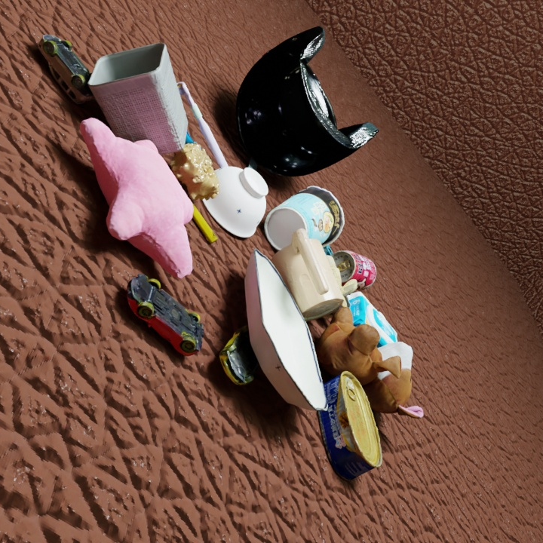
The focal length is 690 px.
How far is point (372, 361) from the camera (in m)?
0.999
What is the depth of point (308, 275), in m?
1.004
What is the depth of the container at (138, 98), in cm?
87.4
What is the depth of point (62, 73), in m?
0.830
